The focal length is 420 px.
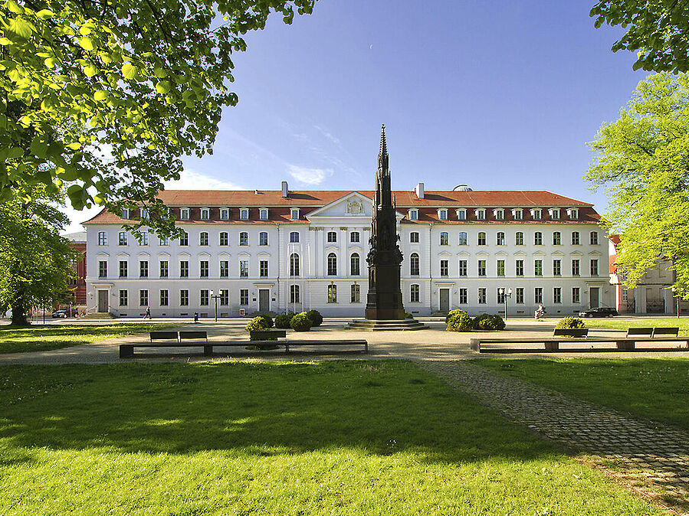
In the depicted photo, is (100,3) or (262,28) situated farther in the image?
(262,28)

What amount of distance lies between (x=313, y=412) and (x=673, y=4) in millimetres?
8340

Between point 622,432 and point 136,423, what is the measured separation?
6.59m

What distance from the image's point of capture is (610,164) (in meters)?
28.9

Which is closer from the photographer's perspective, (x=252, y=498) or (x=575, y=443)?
(x=252, y=498)

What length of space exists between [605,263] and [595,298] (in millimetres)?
4024

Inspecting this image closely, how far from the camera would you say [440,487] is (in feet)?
13.1

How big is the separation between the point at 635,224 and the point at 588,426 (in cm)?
2635

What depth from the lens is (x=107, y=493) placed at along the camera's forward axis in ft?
12.5

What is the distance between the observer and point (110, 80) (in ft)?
16.1

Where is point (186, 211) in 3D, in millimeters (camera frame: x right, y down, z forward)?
(-17001, -4967, 45367)

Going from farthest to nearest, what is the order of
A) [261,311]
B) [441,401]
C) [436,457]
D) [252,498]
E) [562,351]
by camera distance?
1. [261,311]
2. [562,351]
3. [441,401]
4. [436,457]
5. [252,498]

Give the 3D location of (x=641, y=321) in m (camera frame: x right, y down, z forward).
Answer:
(22.51, 4.86, 32.63)

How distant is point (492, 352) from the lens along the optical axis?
1427 cm

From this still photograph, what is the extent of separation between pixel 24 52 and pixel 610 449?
7.24 meters

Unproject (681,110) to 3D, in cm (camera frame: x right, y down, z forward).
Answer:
(2066, -904, 2646)

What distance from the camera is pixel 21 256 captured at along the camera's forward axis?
73.9 feet

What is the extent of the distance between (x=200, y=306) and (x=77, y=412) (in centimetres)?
4013

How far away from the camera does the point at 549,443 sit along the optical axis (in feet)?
17.1

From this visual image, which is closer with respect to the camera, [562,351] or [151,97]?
[151,97]

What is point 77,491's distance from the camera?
3.86m

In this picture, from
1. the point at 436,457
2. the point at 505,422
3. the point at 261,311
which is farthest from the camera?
the point at 261,311

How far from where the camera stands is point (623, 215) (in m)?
28.3
